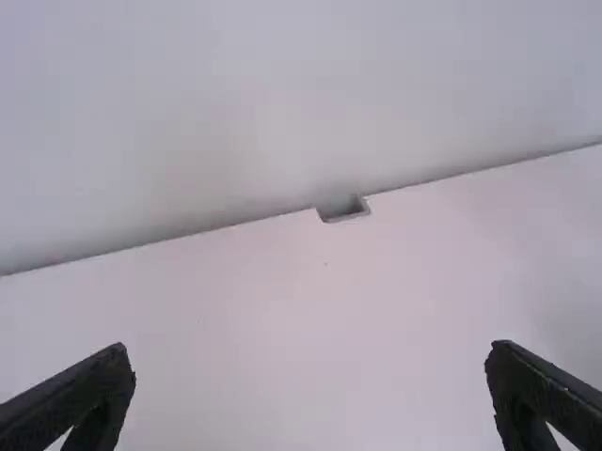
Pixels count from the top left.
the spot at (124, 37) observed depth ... 28.9 cm
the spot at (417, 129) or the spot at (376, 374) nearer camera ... The spot at (376, 374)
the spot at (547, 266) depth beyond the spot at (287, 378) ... 10.1 cm
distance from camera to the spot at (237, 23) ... 30.9 cm
